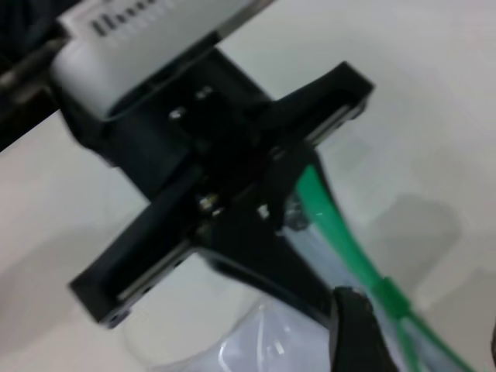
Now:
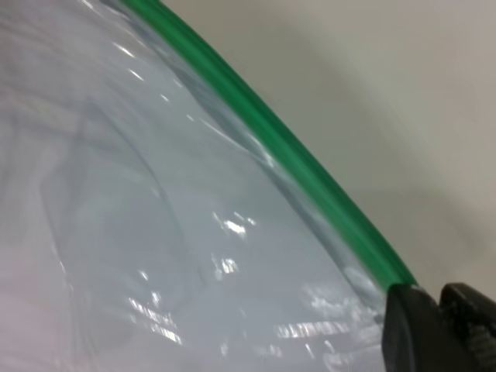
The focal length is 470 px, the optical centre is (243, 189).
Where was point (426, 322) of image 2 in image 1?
on the gripper
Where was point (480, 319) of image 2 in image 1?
on the gripper
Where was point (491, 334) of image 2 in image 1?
on the gripper
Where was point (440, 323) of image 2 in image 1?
on the gripper
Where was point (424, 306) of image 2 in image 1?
on the gripper
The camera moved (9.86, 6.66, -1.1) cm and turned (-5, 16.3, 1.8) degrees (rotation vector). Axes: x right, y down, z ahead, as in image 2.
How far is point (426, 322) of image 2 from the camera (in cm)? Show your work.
Same point in image 1: it moves with the camera, so can't triangulate
Estimated depth ≈ 10.3 cm
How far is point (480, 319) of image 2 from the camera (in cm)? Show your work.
Same point in image 1: it moves with the camera, so can't triangulate
Estimated depth ≈ 10.8 cm
